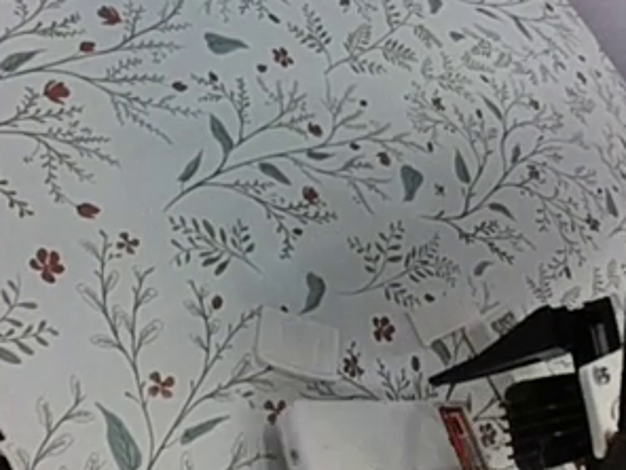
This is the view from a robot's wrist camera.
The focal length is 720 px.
Operator: what depth is the spot at pixel (256, 365) at
I need it in inches. Say it as you would aloud.
Robot: fifteen inches
Operator: what depth is the spot at pixel (125, 356) at
I need it in inches. Say it as you would aloud.
Robot: thirteen inches
Operator: what depth is the spot at pixel (514, 43) at
I need it in inches. Say it as you would aloud.
Robot: twenty-seven inches
Operator: what depth is the spot at pixel (81, 164) at
I need it in inches. Say it as you would aloud.
Robot: fifteen inches
Operator: what depth is the spot at pixel (115, 17) at
I need it in inches. Say it as you would aloud.
Robot: seventeen inches
Operator: what depth is the spot at pixel (259, 98) at
I need it in inches. Say it as you would aloud.
Robot: eighteen inches
